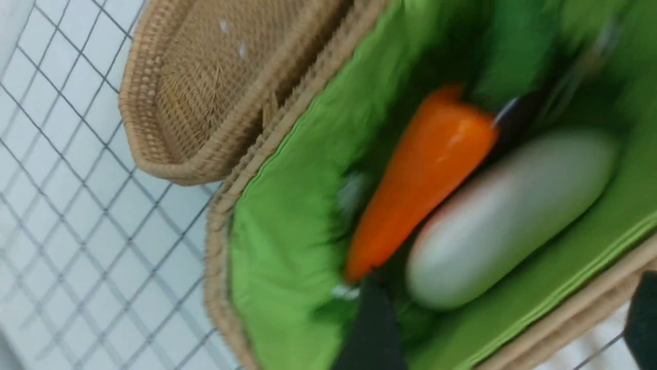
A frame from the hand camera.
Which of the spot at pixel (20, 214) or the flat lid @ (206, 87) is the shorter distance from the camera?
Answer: Looks like the flat lid @ (206, 87).
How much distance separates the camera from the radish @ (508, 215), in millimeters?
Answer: Around 220 mm.
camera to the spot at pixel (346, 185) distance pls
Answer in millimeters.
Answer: 290 mm from the camera.
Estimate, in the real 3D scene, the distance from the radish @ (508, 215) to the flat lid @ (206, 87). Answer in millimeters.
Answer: Around 238 mm, point to point.
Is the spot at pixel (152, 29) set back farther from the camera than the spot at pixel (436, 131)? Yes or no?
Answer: Yes.
